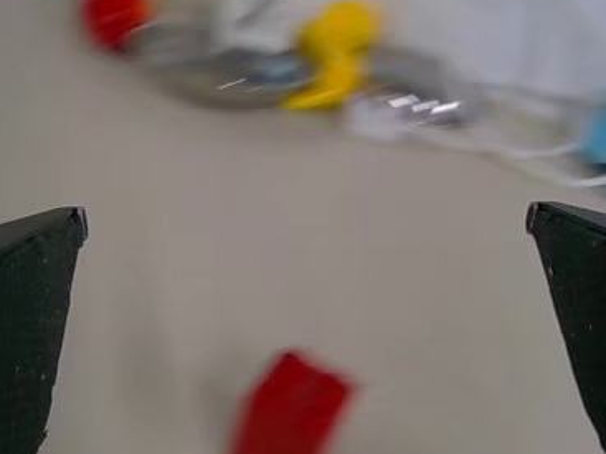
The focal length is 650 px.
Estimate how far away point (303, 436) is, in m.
0.21
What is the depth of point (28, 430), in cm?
7.8
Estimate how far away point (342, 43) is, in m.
0.60
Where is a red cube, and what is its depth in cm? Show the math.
Pixel: (291, 423)
Opposite edges: (245, 403), (330, 443)
Size in pixels = sqrt((330 - 245)^2 + (443 - 403)^2) = 94 px
Real size ≈ 3.2 cm
Depth = focal length * real size / size in pixels = 650 * 3.2 / 94 = 22.1 cm
